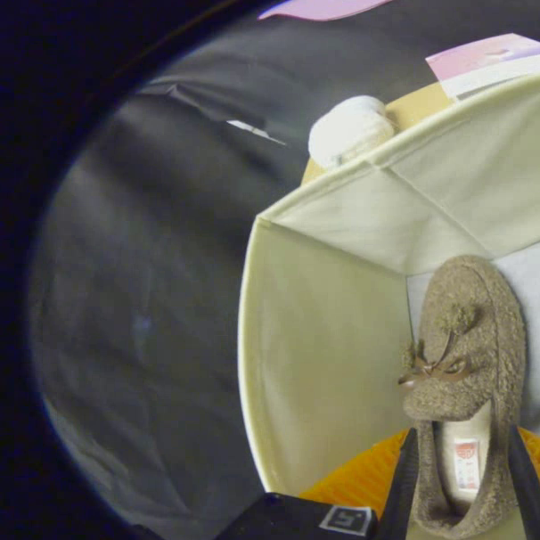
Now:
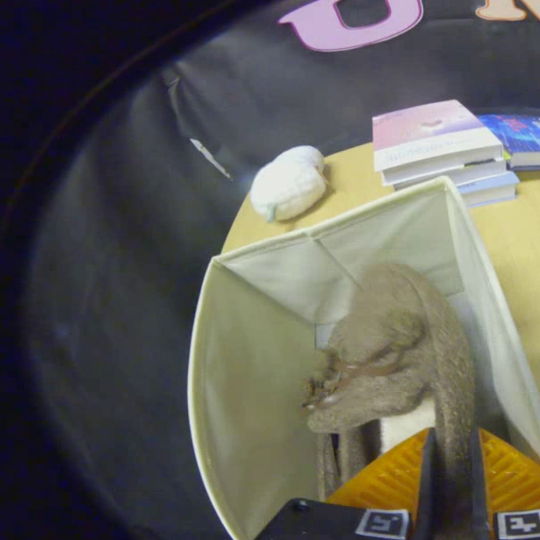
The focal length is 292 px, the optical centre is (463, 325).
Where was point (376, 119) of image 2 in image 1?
[431, 59]
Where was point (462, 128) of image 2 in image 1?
[535, 53]
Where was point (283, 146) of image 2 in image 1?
[335, 101]
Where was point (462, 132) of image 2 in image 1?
[538, 56]
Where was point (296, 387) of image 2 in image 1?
[388, 357]
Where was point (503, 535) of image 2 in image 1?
on the gripper
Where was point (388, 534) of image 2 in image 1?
on the gripper
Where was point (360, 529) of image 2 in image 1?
on the gripper
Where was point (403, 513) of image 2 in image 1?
on the gripper
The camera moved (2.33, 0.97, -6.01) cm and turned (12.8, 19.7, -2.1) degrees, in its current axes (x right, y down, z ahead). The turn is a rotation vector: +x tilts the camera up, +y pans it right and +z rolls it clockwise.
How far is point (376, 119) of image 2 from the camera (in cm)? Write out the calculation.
Same point in image 1: (431, 59)
Lens distortion: too large to triangulate
Depth by eye ≈ 37.2 cm
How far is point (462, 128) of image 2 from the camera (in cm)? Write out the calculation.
Same point in image 1: (535, 53)
Lens distortion: too large to triangulate
Depth by eye ≈ 31.9 cm
